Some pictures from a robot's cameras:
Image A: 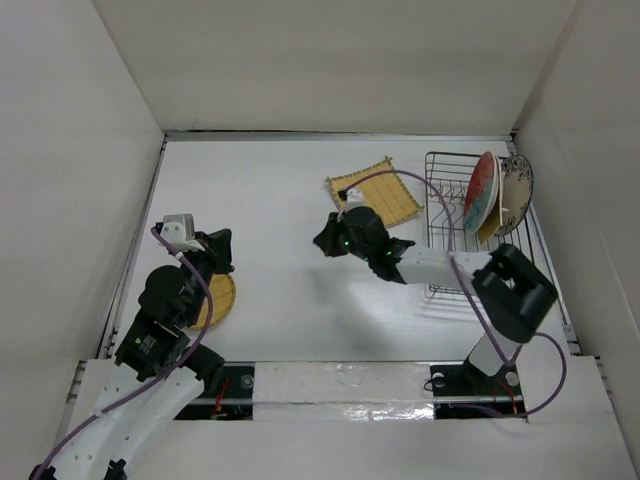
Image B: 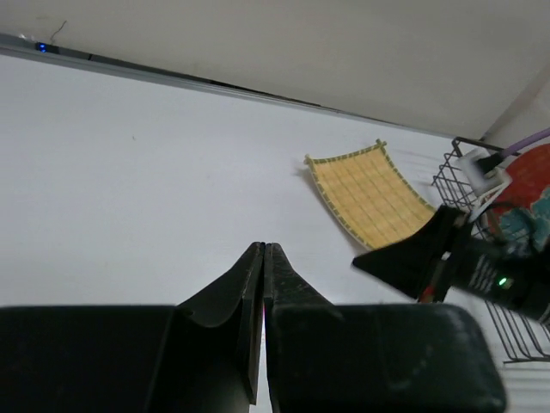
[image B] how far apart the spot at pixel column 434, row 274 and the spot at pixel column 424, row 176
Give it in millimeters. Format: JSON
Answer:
{"answer_mm": 460}
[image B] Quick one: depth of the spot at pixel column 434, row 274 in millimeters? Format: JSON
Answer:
{"answer_mm": 316}
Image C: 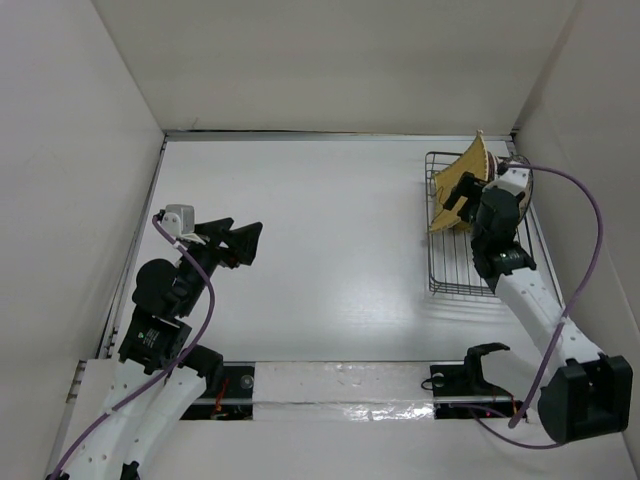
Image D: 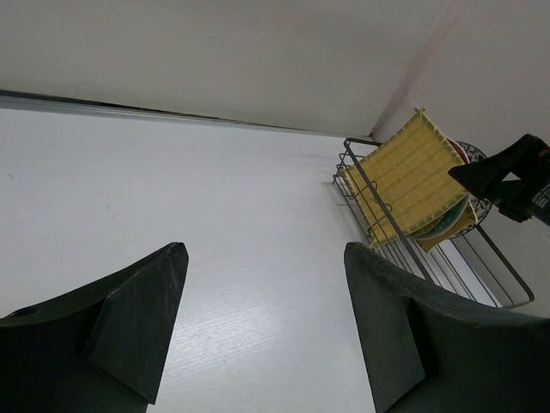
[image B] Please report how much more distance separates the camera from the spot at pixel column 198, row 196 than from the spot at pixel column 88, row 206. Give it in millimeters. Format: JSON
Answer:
{"answer_mm": 66}
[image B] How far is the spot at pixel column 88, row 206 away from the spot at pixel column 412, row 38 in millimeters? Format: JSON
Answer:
{"answer_mm": 671}
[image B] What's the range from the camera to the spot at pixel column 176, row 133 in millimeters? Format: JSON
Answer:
{"answer_mm": 561}
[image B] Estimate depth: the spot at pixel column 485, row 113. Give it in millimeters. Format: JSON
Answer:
{"answer_mm": 878}
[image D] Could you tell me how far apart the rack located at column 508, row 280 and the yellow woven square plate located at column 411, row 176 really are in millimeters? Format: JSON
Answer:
{"answer_mm": 381}
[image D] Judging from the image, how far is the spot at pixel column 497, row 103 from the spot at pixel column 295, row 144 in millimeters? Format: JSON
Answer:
{"answer_mm": 475}
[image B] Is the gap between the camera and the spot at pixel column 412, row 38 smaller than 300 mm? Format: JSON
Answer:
{"answer": false}
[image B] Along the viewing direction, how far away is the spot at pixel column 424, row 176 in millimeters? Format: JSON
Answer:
{"answer_mm": 721}
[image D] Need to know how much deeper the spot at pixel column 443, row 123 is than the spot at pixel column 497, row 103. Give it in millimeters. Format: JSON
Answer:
{"answer_mm": 121}
